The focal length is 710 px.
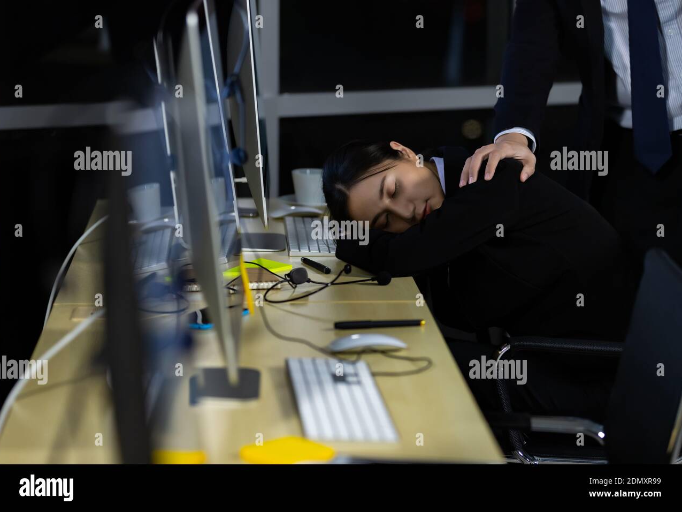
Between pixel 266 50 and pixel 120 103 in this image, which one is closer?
pixel 120 103

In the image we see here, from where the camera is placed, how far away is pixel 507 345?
146cm

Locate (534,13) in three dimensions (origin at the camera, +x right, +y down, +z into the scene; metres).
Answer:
(0.57, -0.71, 2.07)

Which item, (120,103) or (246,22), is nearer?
(120,103)

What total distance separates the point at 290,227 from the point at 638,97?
1.05 meters

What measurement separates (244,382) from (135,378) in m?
0.44

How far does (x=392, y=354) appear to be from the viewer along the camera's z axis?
1.21 metres

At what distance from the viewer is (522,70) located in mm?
2040

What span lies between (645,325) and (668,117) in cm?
109

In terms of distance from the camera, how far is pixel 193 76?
0.84 meters

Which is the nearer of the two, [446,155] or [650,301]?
[650,301]

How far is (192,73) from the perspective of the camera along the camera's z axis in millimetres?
845

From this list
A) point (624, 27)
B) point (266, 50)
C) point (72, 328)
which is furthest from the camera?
point (266, 50)

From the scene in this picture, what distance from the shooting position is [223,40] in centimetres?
276

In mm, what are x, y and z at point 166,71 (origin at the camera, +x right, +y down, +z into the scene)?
(-396, -417, 1597)

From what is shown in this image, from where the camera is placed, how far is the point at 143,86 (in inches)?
96.9

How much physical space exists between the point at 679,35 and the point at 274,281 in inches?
52.1

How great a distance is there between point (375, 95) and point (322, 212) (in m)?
0.82

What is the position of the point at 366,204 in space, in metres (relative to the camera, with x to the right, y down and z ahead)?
(0.06, -0.13, 1.76)

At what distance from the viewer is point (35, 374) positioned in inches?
43.0

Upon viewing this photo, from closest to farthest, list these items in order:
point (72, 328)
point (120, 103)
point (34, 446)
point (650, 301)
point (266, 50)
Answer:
point (120, 103) → point (34, 446) → point (650, 301) → point (72, 328) → point (266, 50)

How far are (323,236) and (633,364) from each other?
3.59 feet

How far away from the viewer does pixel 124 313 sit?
65cm
